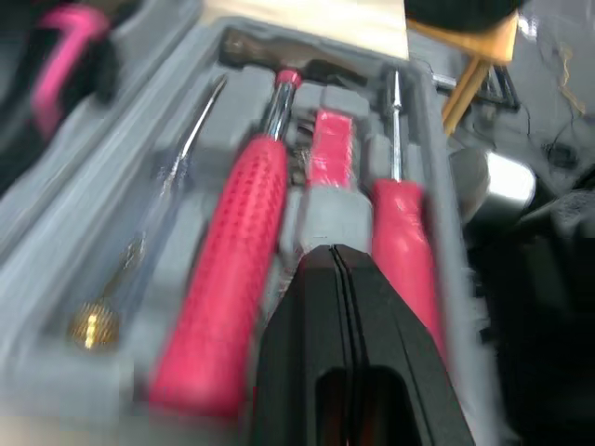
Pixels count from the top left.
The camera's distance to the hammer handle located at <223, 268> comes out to one hundred seven millimetres.
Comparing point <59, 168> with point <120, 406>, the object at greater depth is point <59, 168>.
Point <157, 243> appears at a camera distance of one hundred eighteen millimetres.
